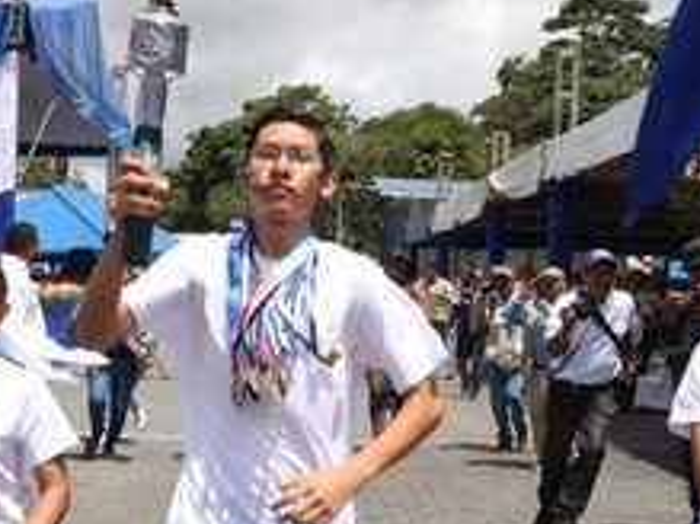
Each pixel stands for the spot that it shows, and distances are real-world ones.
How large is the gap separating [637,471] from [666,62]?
9.76 metres

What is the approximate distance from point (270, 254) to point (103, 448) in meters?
9.88

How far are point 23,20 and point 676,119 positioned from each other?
220 inches

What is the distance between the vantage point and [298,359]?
367cm

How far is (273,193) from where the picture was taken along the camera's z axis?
12.2 ft

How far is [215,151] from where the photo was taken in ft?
256

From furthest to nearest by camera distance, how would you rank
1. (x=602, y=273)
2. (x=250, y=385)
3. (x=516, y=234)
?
(x=516, y=234), (x=602, y=273), (x=250, y=385)

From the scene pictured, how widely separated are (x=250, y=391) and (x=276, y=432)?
0.11 meters

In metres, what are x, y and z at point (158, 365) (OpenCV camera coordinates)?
(-3.13, 1.69, 25.70)

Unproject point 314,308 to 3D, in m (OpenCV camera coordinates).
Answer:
(-0.08, 0.11, 3.71)

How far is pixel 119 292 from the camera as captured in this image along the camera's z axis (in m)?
3.69

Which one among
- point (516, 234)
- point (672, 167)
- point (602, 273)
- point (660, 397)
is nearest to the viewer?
point (672, 167)

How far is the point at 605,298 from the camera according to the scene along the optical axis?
994cm

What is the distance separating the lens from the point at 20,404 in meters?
4.12

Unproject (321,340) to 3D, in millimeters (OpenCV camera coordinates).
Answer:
(-68, 183, 3695)

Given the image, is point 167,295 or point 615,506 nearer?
point 167,295

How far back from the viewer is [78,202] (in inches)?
1229

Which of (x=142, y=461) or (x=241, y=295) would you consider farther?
(x=142, y=461)

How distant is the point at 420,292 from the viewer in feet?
73.4

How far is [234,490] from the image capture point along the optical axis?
11.9 feet

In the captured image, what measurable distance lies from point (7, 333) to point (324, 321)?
5.54 ft

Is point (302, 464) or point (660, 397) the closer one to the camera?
point (302, 464)

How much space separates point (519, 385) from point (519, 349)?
425 mm
